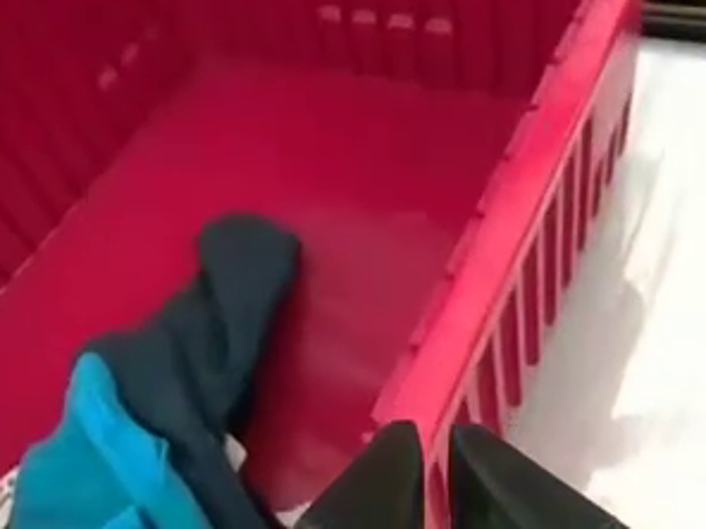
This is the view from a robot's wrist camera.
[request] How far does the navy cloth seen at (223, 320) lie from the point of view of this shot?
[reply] 47.6cm.
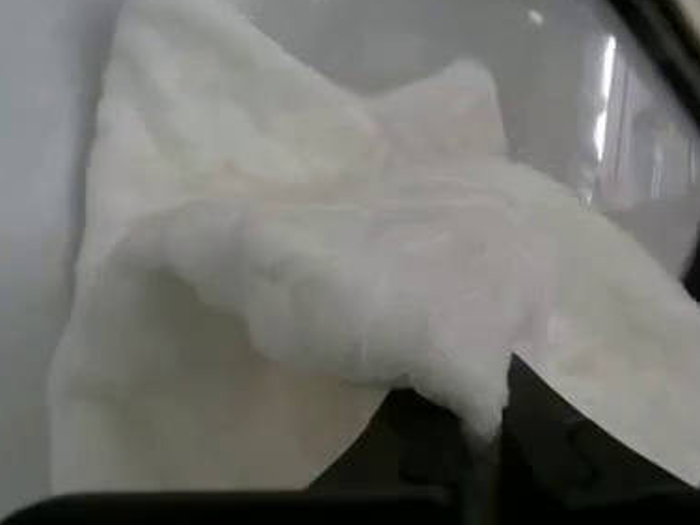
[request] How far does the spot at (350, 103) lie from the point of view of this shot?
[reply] 25.4cm.
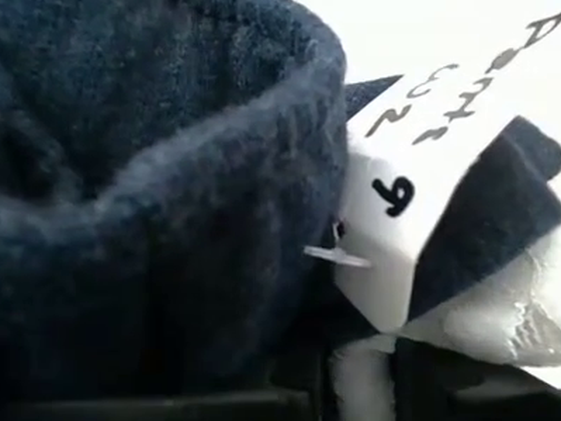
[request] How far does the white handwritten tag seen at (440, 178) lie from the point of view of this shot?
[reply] 7.4cm.
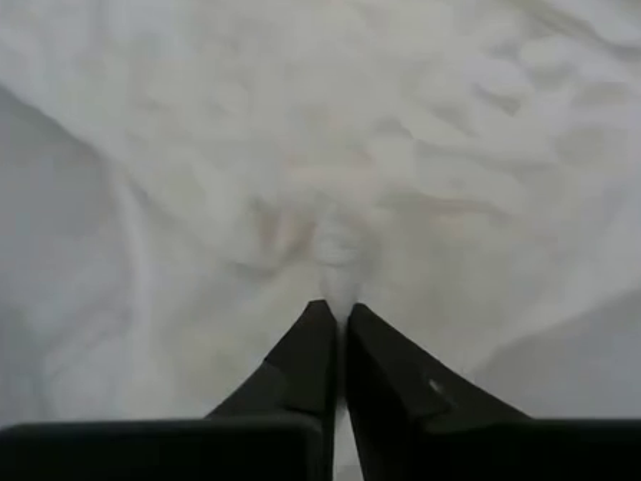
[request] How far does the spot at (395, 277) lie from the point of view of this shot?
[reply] 16.0cm.
